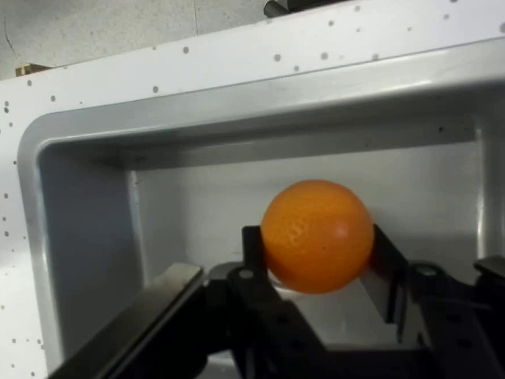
Input: Teleop here, how wide is the round orange toy at x=316, y=226 so I can set the jaws?
Output: roughly 4.0 cm
